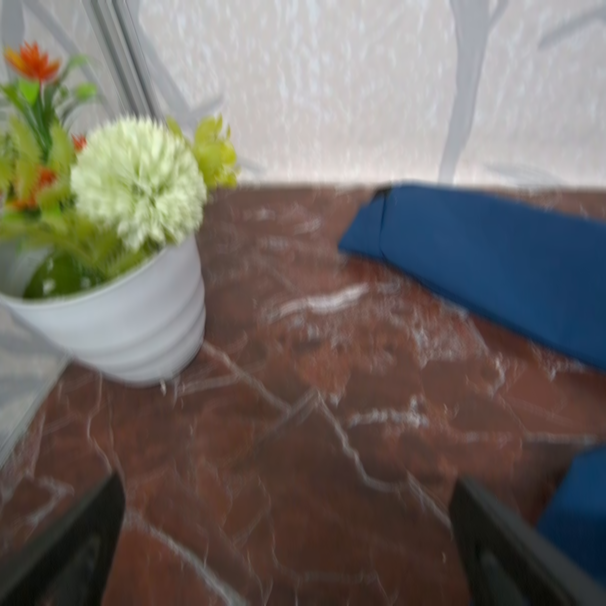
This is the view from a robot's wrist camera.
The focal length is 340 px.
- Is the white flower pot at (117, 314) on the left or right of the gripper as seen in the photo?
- Left.
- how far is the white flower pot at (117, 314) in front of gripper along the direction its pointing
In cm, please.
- Approximately 11.4 cm.
